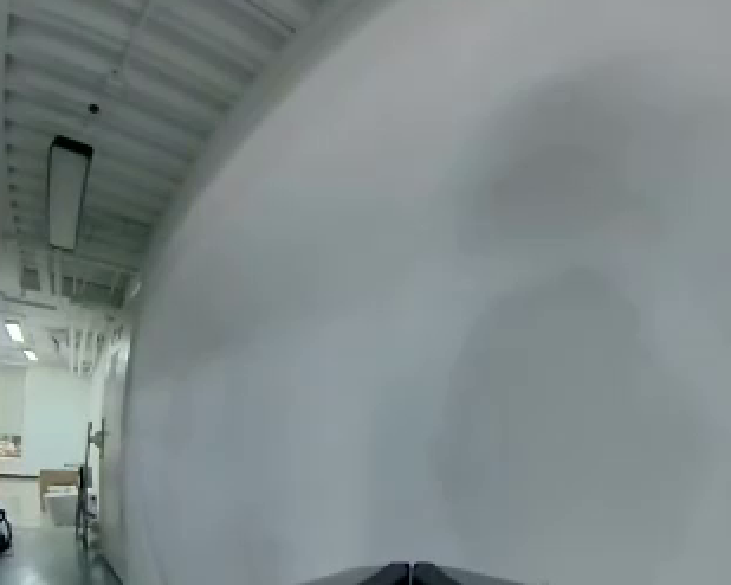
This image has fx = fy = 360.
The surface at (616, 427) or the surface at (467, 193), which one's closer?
the surface at (616, 427)

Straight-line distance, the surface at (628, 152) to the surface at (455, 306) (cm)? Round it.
24 centimeters

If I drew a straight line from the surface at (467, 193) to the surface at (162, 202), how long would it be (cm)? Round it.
260 centimeters

